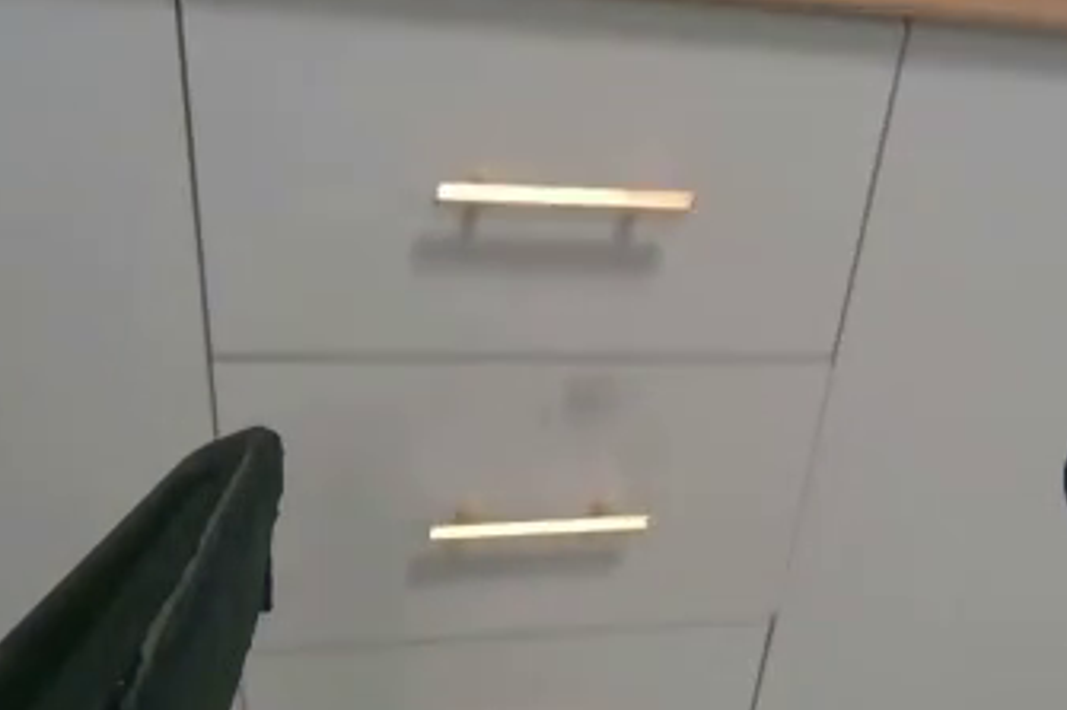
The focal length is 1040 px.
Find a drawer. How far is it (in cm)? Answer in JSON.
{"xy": [386, 84], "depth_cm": 57.7}
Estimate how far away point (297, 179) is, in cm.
59.2
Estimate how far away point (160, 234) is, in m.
0.585
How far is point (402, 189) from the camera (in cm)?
61.0
